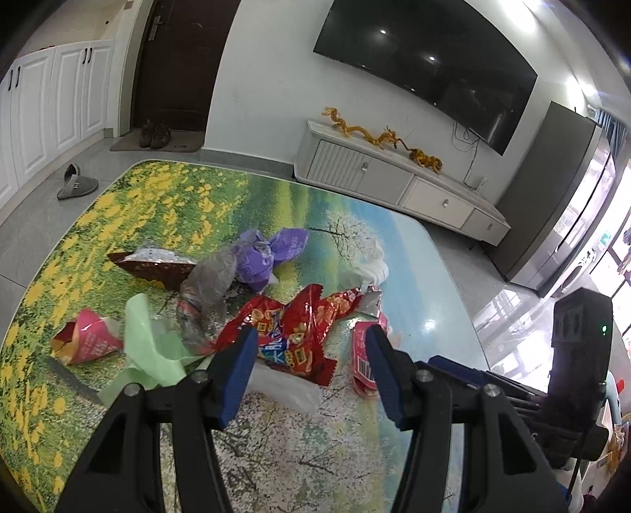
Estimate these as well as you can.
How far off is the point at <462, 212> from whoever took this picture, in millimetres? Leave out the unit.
1452
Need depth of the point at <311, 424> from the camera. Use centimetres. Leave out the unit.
15.8
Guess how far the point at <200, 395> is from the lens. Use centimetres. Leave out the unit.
6.6
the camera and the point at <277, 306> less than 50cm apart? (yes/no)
yes
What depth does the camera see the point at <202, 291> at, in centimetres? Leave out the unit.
16.5
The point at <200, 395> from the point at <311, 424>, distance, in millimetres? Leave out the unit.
127
